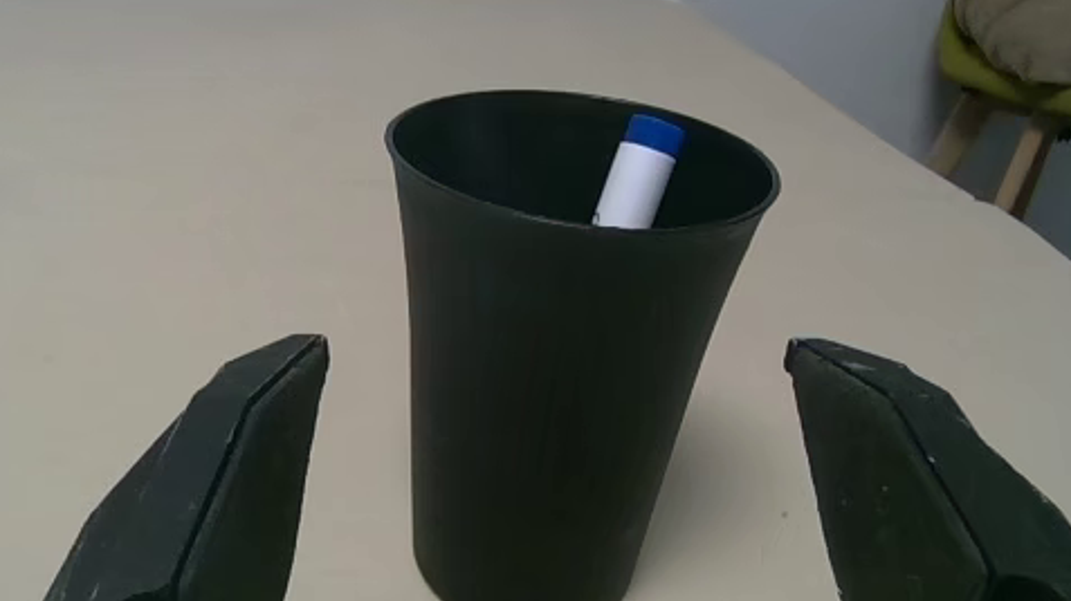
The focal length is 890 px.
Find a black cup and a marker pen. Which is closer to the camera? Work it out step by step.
Black cup: pixel (573, 353), depth ≈ 16.9 cm
Marker pen: pixel (638, 169), depth ≈ 21.0 cm
Depths: 16.9 < 21.0
Closer to the camera: black cup
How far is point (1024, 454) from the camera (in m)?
0.299
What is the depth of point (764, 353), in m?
0.343
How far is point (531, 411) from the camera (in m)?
0.179
